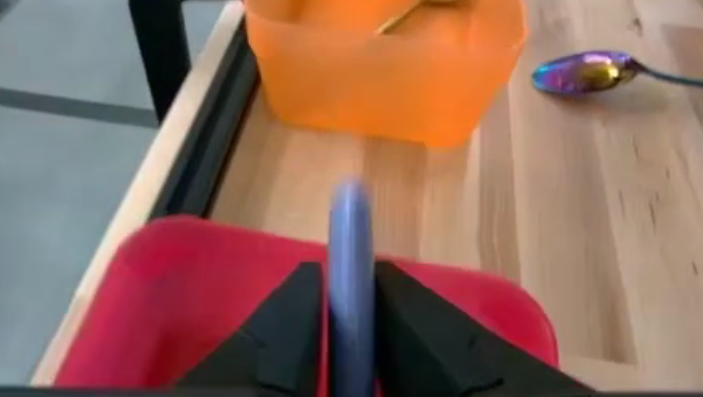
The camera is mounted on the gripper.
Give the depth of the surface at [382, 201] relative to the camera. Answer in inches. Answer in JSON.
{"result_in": 9.8}
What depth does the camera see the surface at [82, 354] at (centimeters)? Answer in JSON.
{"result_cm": 14.0}
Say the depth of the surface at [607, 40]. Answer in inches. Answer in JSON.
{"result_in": 13.4}
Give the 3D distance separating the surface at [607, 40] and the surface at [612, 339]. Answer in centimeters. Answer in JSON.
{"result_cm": 20.7}
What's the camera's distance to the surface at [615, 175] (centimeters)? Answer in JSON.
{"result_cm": 27.0}
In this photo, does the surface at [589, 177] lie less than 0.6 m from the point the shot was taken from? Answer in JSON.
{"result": true}
